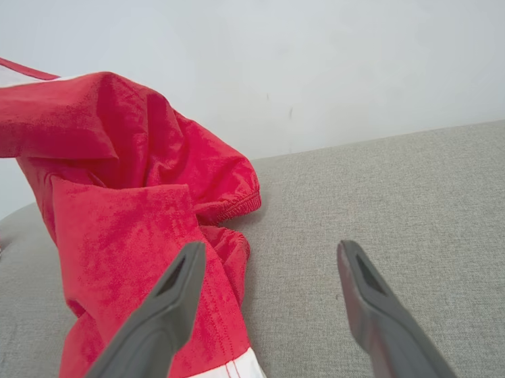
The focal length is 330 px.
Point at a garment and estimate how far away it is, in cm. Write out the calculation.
Pixel: (107, 168)
Edge pixels: (45, 225), (245, 159)
Apparent size = √((245 − 45)² + (225 − 159)²) = 211 px
True size ≈ 16.1 cm
Distance = focal length × true size / apparent size = 330 × 16.1 / 211 = 25.2 cm
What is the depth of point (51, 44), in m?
0.560
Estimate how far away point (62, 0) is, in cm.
51.5
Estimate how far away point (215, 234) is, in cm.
26.2
